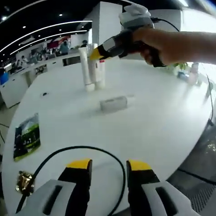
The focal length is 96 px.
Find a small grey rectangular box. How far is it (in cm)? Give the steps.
Position in the image: (113, 103)
Edges: (100, 108), (127, 101)
Apparent size = √((127 - 100)² + (108 - 101)²) = 28 px
True size ≈ 8.5 cm
Depth = focal length × true size / apparent size = 96 × 8.5 / 28 = 29.1 cm
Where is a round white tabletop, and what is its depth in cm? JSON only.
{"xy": [150, 121], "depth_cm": 26.3}
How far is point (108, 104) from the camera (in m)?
0.278
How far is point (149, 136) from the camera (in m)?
0.223
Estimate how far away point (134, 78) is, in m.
0.521
